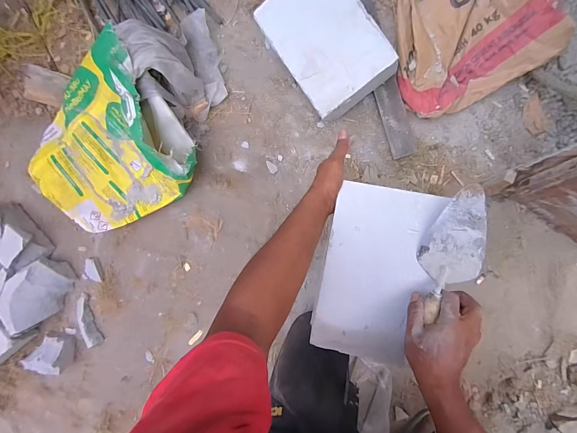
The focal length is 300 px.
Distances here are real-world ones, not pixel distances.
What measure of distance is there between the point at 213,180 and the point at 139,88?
0.280m

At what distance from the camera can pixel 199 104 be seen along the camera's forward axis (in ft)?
2.682

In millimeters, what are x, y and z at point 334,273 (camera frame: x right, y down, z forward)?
(80, 98, 519)

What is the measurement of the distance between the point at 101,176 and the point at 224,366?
0.762 metres

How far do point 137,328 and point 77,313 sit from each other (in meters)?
0.201

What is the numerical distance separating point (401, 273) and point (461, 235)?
0.109 metres

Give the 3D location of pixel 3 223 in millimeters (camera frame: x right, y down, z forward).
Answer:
(-786, 19, 831)

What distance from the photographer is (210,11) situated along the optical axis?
804 millimetres

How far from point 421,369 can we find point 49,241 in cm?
106.9

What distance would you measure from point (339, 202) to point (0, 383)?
1.222 m

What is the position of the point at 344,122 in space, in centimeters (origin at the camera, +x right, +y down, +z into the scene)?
(14.7, -24.7, 79.1)

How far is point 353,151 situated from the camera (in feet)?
2.609

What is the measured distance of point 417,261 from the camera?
0.495m

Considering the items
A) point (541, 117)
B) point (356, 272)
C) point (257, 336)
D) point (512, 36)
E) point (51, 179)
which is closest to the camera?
point (257, 336)

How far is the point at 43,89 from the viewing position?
34.56 inches

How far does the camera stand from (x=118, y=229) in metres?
0.895

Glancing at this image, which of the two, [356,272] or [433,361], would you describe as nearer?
[433,361]

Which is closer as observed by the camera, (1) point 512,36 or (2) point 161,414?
(2) point 161,414

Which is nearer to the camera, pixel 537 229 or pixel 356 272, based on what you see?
pixel 356 272

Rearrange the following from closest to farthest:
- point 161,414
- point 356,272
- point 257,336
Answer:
point 161,414 → point 257,336 → point 356,272

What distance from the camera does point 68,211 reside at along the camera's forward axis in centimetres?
82.9

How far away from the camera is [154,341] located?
90.6 centimetres

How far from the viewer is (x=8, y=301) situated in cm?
85.5
